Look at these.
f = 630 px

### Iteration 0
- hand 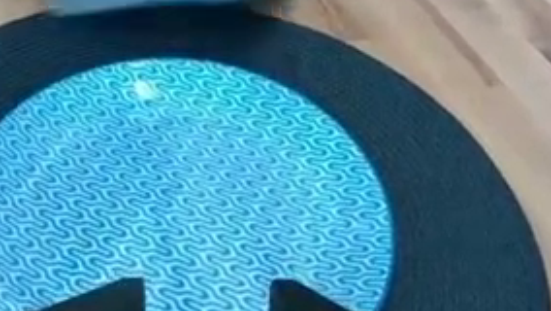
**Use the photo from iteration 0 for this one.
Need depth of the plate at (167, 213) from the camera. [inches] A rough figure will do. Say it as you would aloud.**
twelve inches


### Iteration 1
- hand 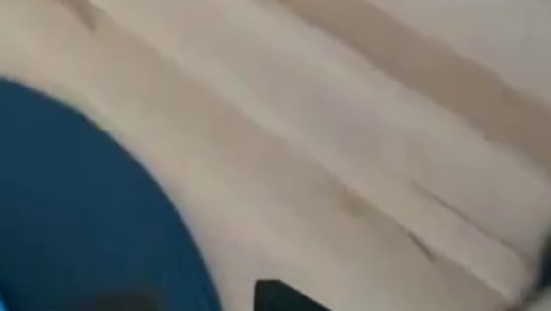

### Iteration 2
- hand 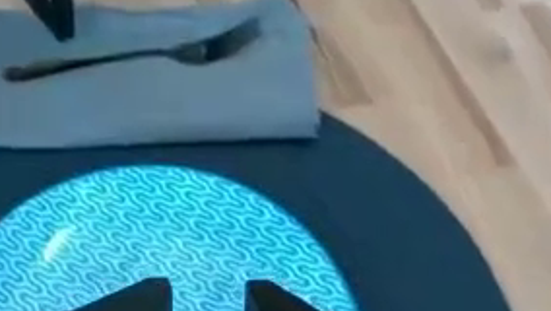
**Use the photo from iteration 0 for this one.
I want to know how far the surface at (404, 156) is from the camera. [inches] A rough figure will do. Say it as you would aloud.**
fifteen inches


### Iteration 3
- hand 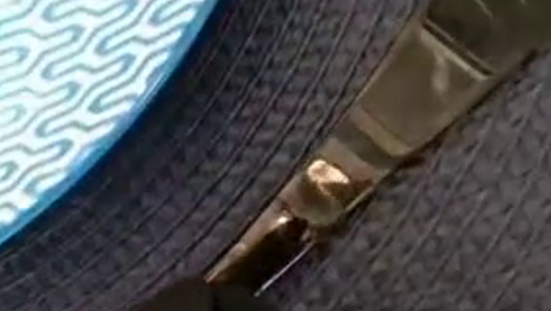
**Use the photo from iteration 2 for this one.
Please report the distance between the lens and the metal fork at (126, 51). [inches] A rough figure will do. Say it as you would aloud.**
seventeen inches

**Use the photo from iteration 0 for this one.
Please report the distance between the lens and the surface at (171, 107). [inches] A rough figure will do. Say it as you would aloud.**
fourteen inches

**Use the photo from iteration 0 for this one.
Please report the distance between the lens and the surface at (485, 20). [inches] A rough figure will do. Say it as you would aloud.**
twenty inches

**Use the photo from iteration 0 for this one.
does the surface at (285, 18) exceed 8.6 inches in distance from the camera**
yes

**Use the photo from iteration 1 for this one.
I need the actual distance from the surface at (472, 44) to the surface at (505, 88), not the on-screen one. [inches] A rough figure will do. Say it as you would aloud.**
one inch

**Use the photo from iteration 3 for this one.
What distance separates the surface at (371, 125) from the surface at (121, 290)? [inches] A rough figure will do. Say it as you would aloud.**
two inches

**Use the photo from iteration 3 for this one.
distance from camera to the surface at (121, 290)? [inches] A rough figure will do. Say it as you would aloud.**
five inches

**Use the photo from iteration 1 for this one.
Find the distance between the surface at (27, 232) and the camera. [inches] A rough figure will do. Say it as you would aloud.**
eleven inches

